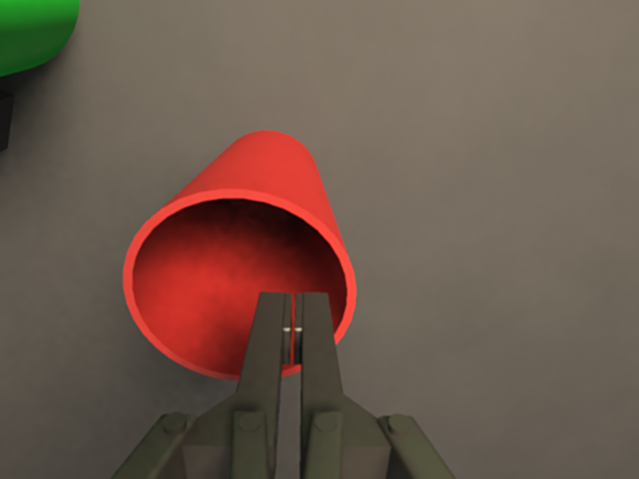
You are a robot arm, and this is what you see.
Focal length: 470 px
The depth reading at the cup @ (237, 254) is 24.0 centimetres.
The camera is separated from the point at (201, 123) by 24.9 centimetres.
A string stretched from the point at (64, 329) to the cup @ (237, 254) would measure 15.7 centimetres.
